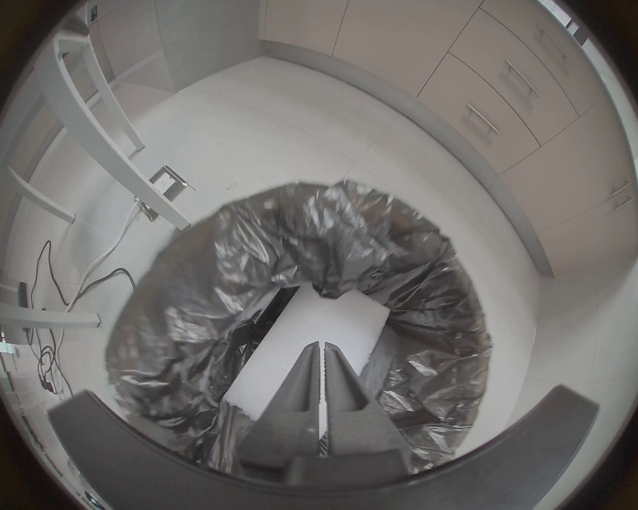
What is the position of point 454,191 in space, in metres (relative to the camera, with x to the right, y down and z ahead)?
(0.488, -0.231, 0.494)

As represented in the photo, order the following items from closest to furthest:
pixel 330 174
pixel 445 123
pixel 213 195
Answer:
pixel 213 195, pixel 330 174, pixel 445 123

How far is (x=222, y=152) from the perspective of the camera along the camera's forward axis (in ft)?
1.17

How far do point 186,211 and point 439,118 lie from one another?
0.88 meters

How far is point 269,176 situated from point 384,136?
0.42 m

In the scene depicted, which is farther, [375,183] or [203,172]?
[375,183]

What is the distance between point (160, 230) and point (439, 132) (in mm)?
991

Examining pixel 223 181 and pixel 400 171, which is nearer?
pixel 223 181

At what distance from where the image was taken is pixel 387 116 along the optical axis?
53.3 centimetres

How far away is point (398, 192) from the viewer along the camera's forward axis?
0.43 m

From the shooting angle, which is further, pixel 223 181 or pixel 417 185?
pixel 417 185

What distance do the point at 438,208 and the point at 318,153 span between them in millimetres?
386

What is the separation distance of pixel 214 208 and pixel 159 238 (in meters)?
0.14

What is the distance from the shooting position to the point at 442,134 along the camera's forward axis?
527 millimetres

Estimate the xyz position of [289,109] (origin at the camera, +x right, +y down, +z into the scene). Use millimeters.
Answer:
(-89, -464, 441)

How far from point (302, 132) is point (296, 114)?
3.79 inches

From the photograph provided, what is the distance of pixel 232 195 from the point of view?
336 mm

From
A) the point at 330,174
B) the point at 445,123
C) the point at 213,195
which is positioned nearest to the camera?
the point at 213,195

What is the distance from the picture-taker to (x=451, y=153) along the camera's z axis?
1.861 feet

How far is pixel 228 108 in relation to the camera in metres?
0.40

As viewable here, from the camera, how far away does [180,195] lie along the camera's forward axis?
1.022ft

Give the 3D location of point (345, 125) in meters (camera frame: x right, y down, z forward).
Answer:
(0.087, -0.413, 0.462)

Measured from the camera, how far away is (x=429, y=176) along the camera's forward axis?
1.571ft
